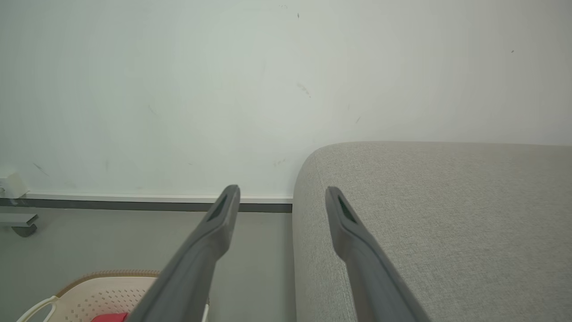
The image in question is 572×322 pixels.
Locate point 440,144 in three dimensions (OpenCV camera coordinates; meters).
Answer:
(0.327, -0.070, 0.443)

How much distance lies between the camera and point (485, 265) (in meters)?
0.21

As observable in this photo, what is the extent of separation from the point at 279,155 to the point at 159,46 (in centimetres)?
42.2

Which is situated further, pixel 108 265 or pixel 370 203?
pixel 108 265

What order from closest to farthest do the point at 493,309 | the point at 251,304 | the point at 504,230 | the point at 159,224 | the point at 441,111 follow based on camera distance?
the point at 493,309
the point at 504,230
the point at 251,304
the point at 441,111
the point at 159,224

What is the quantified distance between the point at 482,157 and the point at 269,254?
55.9cm

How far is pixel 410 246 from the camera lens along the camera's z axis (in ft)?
0.78

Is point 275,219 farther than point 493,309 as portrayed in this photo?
Yes

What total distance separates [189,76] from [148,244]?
52.2 cm

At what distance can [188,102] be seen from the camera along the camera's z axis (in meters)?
0.60

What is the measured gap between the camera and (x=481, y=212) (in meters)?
0.26

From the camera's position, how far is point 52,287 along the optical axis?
533 millimetres

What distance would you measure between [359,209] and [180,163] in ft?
1.97

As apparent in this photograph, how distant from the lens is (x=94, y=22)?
49.0 cm

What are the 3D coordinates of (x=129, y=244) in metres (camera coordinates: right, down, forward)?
(-0.492, 0.210, 0.669)

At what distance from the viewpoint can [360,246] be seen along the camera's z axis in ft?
0.24

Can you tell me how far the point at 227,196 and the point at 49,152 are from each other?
3.126ft

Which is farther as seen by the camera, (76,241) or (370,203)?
(76,241)

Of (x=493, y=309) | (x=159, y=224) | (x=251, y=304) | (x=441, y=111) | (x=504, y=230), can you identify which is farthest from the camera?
(x=159, y=224)

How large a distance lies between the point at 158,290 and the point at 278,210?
0.74 metres

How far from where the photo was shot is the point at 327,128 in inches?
24.98

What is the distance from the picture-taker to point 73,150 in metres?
0.67

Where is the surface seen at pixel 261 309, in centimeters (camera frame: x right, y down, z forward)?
(-5.7, 31.8, 51.6)
